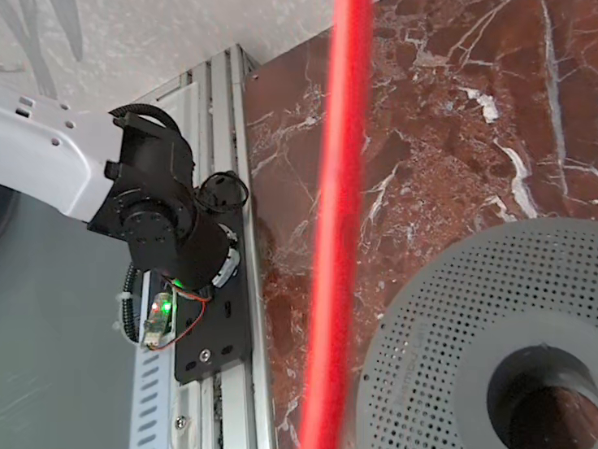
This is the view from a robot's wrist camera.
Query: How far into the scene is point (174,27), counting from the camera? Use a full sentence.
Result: From the viewpoint of this photo, point (174,27) is 0.693 m away.
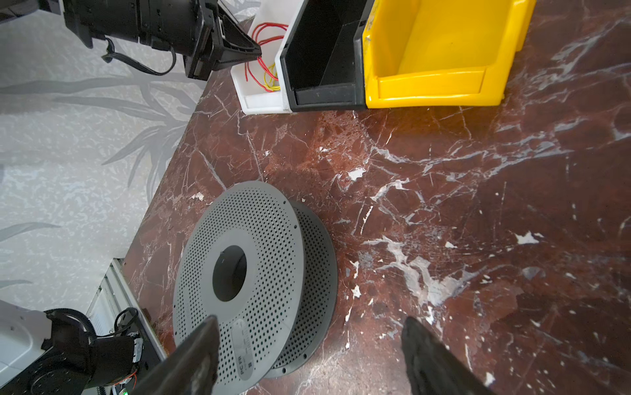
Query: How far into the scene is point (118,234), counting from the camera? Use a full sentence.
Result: From the viewpoint of this photo, point (118,234) is 0.604 m away.
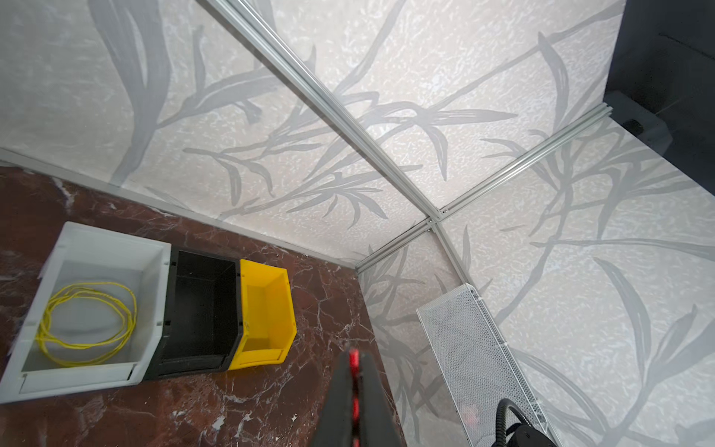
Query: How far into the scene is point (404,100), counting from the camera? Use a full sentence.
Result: From the viewpoint of this photo, point (404,100) is 0.543 m away.
